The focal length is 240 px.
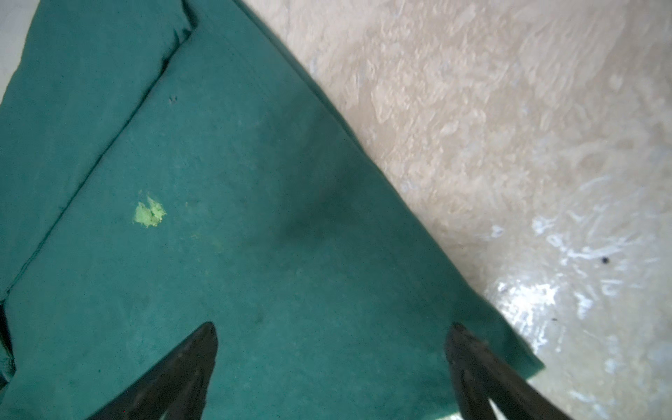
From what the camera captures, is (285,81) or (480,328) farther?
(285,81)

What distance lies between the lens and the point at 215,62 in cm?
14.0

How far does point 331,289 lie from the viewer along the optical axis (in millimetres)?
128

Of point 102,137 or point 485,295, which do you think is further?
point 102,137

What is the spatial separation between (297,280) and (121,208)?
5.84 inches

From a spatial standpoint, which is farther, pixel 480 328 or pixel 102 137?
pixel 102 137

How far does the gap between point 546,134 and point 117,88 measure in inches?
9.84

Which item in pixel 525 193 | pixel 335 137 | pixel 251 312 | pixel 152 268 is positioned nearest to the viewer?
pixel 525 193

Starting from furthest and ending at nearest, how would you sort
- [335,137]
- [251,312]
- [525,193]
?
[251,312] > [335,137] > [525,193]

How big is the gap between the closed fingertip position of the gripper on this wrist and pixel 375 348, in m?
0.041

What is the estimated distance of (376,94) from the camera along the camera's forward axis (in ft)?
0.376

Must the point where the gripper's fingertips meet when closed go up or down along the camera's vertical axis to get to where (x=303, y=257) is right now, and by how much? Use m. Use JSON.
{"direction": "up", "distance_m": 0.024}

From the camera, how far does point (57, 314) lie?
210 mm

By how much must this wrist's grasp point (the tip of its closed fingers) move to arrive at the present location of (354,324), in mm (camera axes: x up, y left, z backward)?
(-7, -13, -31)

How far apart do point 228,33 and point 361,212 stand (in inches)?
4.85

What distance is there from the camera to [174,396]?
71 mm

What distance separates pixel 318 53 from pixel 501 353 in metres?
0.159

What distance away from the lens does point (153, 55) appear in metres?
0.151

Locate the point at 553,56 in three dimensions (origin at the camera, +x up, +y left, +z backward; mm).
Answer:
(55, -85, -91)

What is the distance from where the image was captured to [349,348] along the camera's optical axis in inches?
4.95

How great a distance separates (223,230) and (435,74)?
0.139m

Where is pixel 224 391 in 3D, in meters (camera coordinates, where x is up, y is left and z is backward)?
(-0.113, 0.071, -0.155)

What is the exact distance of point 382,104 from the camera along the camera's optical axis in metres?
0.114

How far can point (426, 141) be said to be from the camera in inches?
4.27

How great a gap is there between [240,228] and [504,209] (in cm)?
13.6

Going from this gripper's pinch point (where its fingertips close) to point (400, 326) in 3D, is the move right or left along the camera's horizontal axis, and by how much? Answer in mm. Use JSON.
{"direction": "right", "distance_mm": 35}

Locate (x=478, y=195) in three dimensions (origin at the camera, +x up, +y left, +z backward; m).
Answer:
(0.005, -0.064, -0.103)
